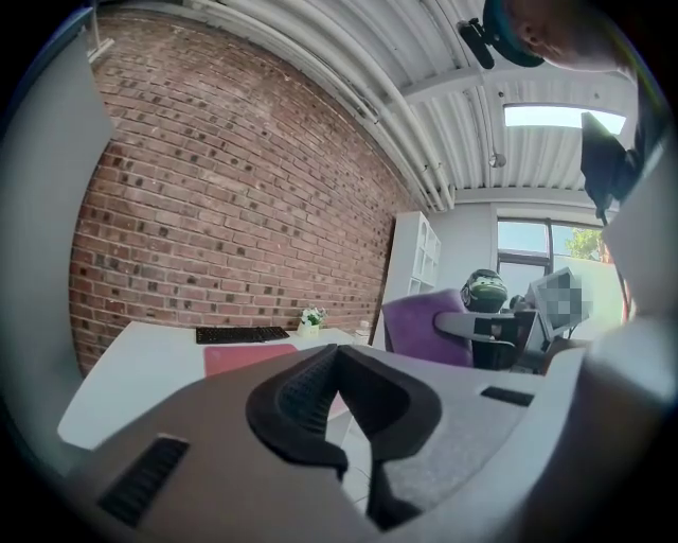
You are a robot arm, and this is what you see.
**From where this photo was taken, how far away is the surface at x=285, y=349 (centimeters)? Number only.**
67.4

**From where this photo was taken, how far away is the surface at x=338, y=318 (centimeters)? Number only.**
124.4

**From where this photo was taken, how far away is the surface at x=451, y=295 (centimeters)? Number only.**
19.6

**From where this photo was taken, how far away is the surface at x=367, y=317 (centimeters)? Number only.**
152.5

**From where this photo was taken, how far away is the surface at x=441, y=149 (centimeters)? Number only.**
151.6

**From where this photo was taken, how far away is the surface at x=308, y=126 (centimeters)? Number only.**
85.4

